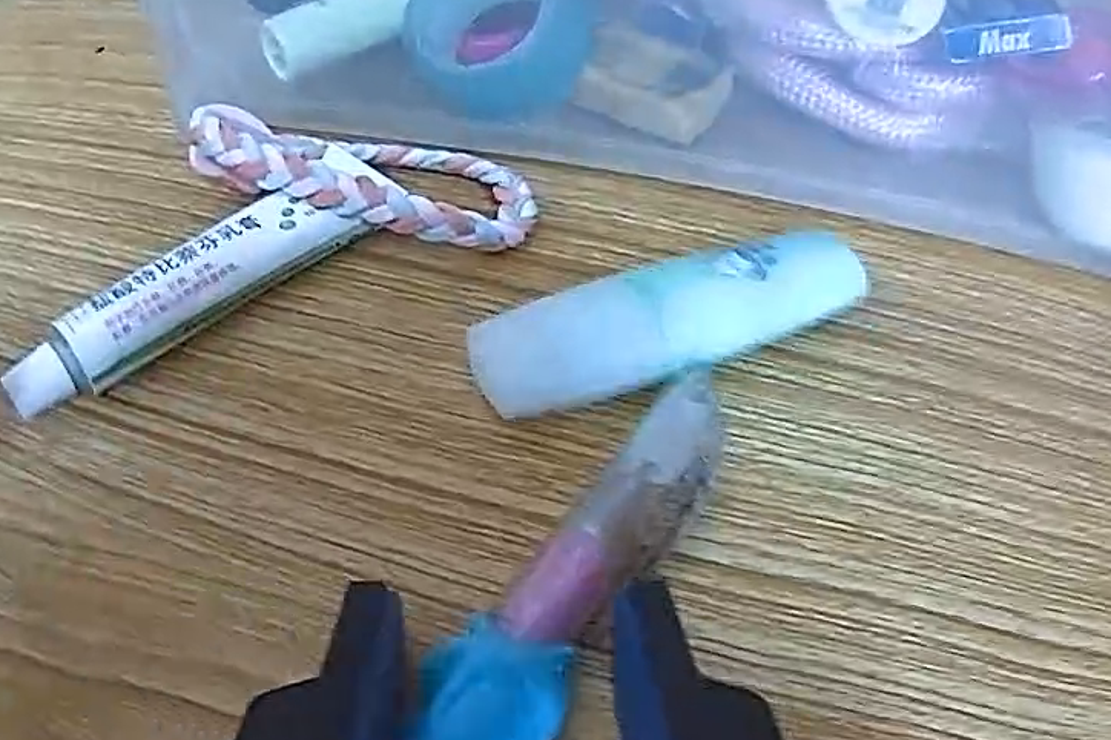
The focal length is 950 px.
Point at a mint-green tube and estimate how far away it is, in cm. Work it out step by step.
Location: (671, 324)
Edge pixels: (651, 265), (685, 375)
Span in pixels = √((685 − 651)² + (375 − 265)²) = 115 px
Real span ≈ 2.0 cm
Depth = focal length × real span ÷ span in pixels = 950 × 2.0 ÷ 115 = 16.5 cm
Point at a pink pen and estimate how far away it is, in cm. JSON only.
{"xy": [625, 501], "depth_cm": 13.4}
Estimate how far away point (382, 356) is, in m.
0.17
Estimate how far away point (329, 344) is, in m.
0.17
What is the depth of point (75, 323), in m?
0.16
